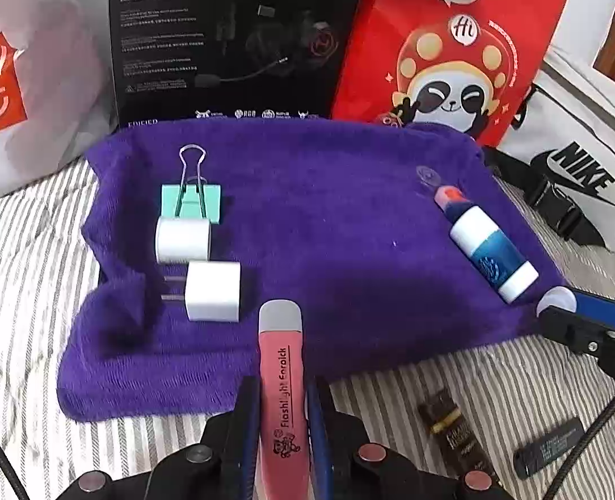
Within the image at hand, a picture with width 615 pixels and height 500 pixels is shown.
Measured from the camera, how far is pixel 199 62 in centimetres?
26.2

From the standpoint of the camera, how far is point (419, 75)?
30.0cm

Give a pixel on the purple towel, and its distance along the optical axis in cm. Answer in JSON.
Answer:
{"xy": [317, 256], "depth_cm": 23.4}

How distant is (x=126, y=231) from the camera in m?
0.19

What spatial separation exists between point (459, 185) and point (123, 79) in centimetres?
33.5

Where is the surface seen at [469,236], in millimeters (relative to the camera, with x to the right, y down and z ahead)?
(126, -14, 251)

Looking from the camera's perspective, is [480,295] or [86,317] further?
[480,295]

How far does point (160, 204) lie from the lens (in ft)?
0.78

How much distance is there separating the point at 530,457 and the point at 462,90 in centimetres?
33.9

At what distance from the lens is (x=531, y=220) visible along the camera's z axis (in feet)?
1.15

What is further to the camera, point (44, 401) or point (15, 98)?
point (15, 98)

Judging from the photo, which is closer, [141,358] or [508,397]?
[141,358]

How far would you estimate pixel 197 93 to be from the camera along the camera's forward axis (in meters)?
0.28

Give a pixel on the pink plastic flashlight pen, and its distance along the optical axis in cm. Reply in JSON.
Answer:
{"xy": [284, 415], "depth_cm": 10.7}

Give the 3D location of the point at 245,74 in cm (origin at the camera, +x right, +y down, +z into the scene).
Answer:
(-5.2, -16.1, 28.4)

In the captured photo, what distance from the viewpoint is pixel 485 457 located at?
0.516 feet

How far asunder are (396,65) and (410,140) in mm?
76

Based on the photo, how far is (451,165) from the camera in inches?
13.28

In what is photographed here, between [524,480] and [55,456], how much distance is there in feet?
0.93
